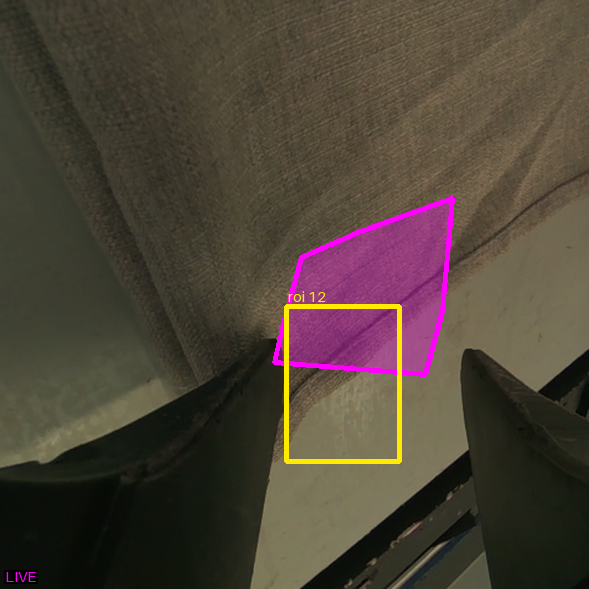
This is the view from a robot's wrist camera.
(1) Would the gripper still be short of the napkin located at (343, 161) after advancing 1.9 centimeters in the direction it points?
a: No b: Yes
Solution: b
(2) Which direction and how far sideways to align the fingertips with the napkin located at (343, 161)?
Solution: 0.7 centimeters left
